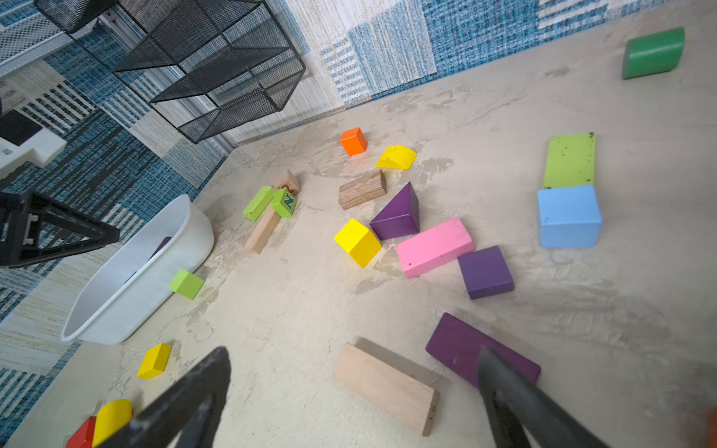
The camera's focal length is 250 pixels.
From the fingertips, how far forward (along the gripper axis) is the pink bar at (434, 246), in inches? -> 4.8 inches from the fingertips.
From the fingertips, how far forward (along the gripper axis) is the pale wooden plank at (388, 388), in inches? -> 1.7 inches from the fingertips.
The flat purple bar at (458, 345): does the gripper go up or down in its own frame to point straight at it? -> For pointing at the flat purple bar at (458, 345), the required vertical shift in the gripper's frame is down.
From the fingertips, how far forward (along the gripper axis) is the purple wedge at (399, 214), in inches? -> 6.0 inches from the fingertips.
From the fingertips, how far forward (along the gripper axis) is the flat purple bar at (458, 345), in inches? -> 2.1 inches from the fingertips.
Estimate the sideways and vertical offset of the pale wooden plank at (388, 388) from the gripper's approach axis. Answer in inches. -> The gripper should go 0.9 inches to the right and 3.3 inches down.
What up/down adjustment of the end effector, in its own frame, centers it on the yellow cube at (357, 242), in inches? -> For the arm to point straight at the yellow cube at (357, 242), its up/down shift in the tool frame is 1.4 inches down.
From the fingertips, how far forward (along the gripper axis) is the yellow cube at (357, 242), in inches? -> 5.7 inches from the fingertips.
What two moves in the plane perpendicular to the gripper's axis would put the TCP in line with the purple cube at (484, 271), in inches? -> To center the purple cube at (484, 271) on the tool axis, the gripper moves 3.7 inches to the right and 1.0 inches down.
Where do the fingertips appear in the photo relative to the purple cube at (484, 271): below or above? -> In the photo, the fingertips are below the purple cube at (484, 271).
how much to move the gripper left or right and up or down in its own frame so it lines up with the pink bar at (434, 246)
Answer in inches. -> In gripper coordinates, pointing the fingers straight at the pink bar at (434, 246) calls for a shift of 2.6 inches to the right and 1.0 inches down.
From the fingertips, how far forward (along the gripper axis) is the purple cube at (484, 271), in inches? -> 3.5 inches from the fingertips.
